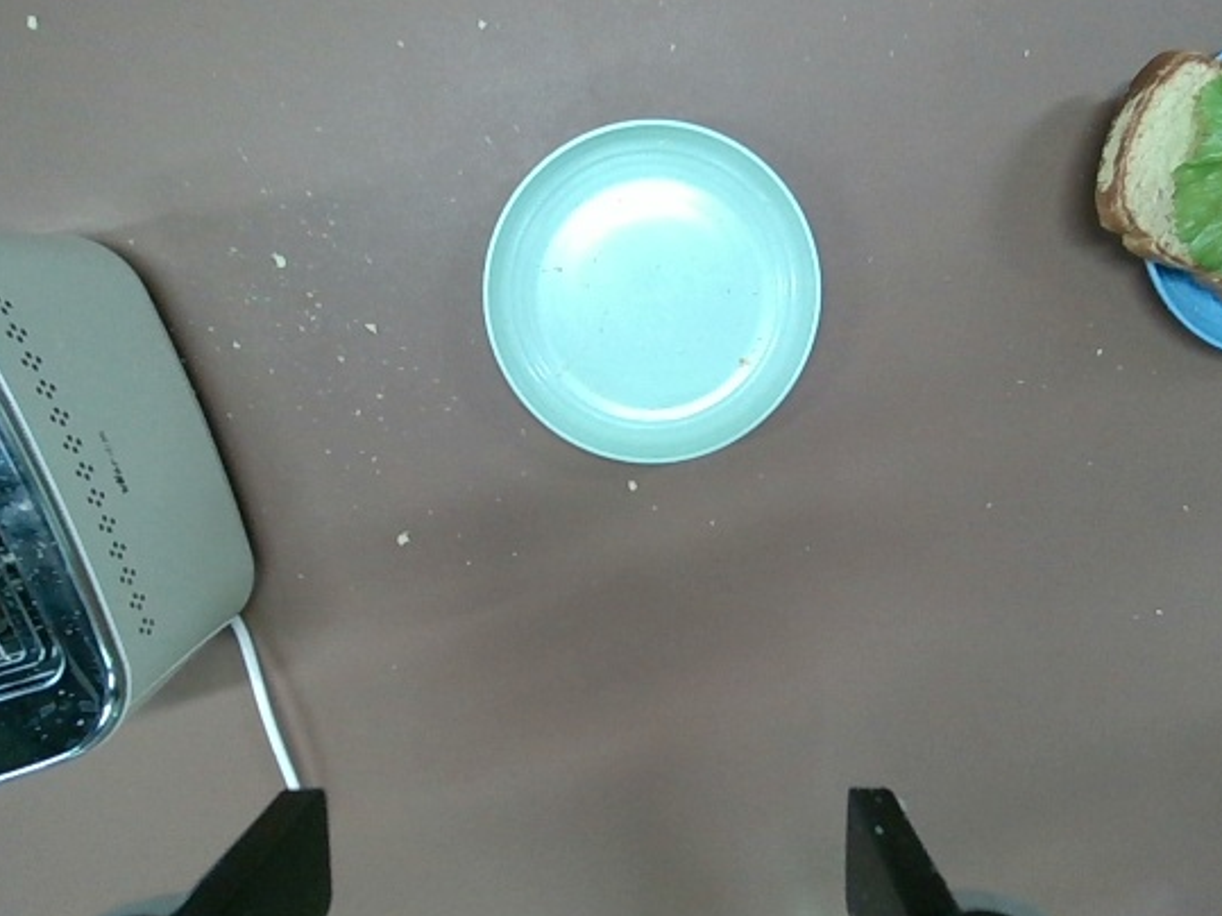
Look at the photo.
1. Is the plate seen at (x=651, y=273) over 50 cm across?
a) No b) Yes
a
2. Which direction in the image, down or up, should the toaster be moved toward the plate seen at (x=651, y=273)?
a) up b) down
a
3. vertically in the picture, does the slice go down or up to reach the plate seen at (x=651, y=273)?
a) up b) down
b
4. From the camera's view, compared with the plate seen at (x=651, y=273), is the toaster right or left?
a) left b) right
a
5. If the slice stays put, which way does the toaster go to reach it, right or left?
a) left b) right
b
